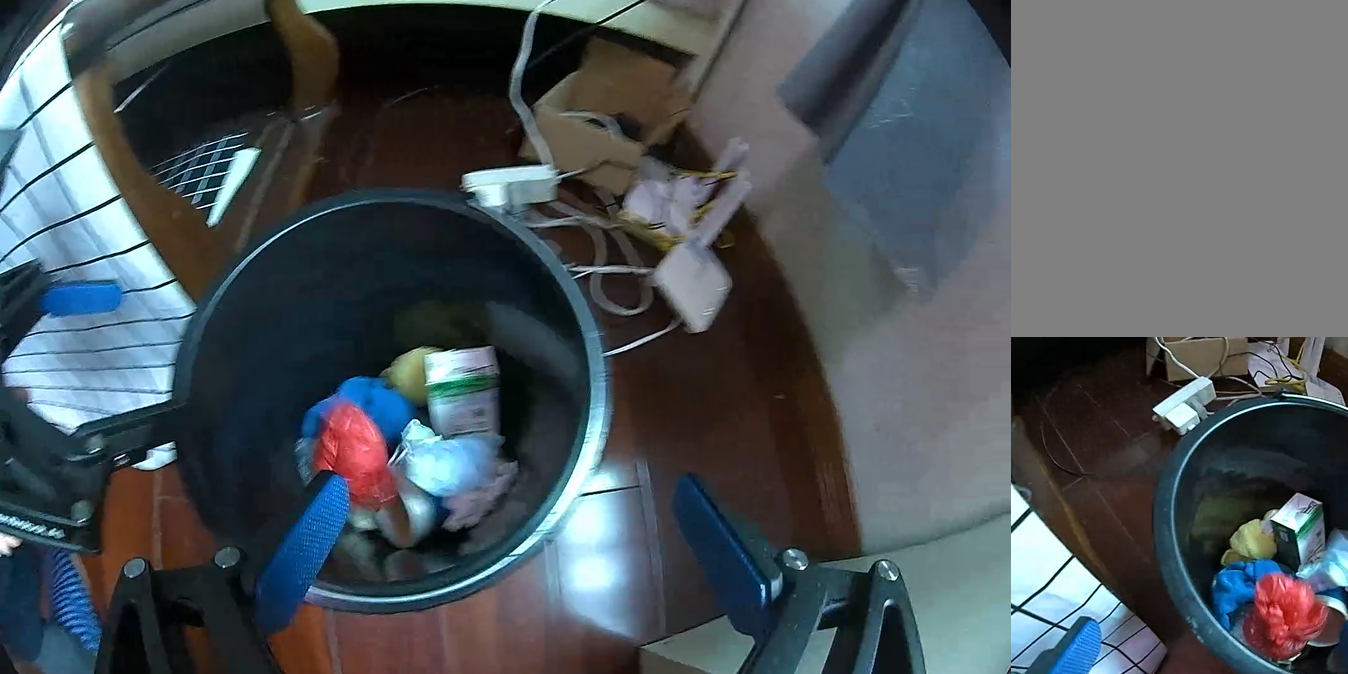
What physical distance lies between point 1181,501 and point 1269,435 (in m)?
0.12

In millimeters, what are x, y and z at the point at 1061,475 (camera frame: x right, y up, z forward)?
(-238, 65, 541)

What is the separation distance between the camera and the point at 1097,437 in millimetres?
588

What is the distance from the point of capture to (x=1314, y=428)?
243 millimetres

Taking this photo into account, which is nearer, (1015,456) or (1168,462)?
(1168,462)

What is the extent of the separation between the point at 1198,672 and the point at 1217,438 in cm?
29.2

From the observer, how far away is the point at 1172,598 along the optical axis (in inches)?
5.78

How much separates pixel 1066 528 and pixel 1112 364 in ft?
2.00

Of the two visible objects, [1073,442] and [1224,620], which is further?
[1073,442]

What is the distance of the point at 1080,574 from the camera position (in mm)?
134

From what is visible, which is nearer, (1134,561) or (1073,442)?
(1134,561)

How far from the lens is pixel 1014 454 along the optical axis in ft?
1.51

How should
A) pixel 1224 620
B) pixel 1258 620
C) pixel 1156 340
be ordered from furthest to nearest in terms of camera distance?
pixel 1156 340
pixel 1224 620
pixel 1258 620

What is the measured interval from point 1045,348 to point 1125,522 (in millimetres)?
571

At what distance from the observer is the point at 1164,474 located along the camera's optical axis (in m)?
0.19

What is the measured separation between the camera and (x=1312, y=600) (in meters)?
0.24

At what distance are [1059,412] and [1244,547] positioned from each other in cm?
58.9

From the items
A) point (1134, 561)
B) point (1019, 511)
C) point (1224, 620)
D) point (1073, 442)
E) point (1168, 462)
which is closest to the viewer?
point (1019, 511)

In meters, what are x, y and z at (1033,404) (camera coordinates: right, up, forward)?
(-0.426, 0.297, 0.710)

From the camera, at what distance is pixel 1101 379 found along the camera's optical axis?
72.4 centimetres

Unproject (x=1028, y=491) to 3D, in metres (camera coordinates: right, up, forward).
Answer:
(-0.232, 0.028, 0.395)

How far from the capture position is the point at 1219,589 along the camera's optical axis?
311 mm

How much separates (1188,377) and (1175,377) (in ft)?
0.10
